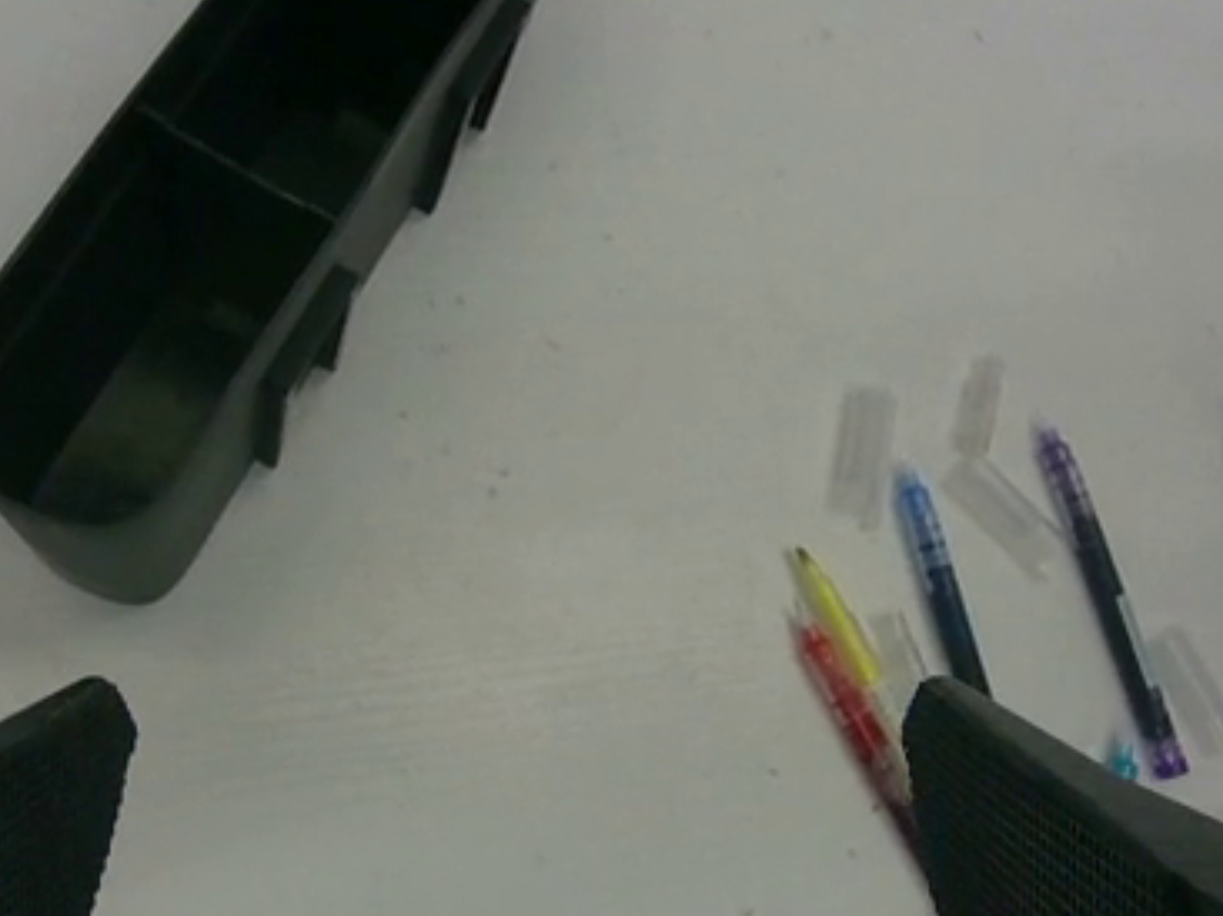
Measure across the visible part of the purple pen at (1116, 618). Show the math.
Actual size: about 11.9 cm
Endpoints: (1044, 424), (1175, 778)
Size in pixels = sqrt((1175 - 1044)^2 + (778 - 424)^2) = 377 px
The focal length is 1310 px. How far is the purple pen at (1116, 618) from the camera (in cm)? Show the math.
Distance = focal length * actual size / size in pixels = 1310 * 11.9 / 377 = 41.4 cm
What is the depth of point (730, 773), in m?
0.374
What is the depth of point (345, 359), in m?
0.373
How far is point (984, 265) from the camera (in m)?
0.434
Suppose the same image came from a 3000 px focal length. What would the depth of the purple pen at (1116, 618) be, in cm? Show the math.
Distance = focal length * actual size / size in pixels = 3000 * 11.9 / 377 = 94.7 cm
